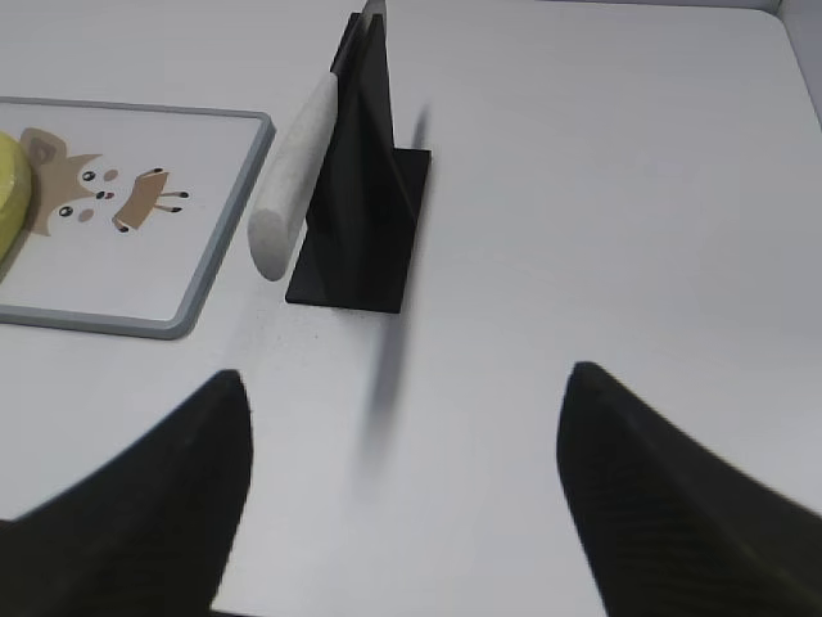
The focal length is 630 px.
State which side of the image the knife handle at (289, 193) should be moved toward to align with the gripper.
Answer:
Right.
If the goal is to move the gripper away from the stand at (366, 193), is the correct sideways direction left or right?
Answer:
Right.
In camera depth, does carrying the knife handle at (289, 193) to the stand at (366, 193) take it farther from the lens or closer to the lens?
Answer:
Farther.
